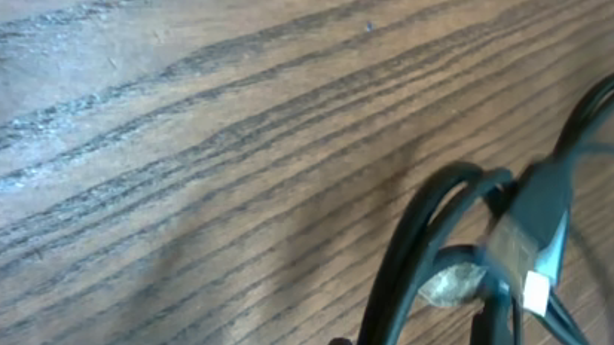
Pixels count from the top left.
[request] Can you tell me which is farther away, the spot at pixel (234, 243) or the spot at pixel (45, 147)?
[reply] spot at pixel (234, 243)
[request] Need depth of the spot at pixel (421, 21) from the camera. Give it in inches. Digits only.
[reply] 7.0
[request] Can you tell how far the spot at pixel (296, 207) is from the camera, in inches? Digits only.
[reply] 5.9
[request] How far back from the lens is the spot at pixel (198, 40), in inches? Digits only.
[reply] 5.1
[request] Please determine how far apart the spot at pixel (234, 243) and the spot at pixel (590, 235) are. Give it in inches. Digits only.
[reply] 9.2
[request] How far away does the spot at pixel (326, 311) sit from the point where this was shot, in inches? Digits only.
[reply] 6.2
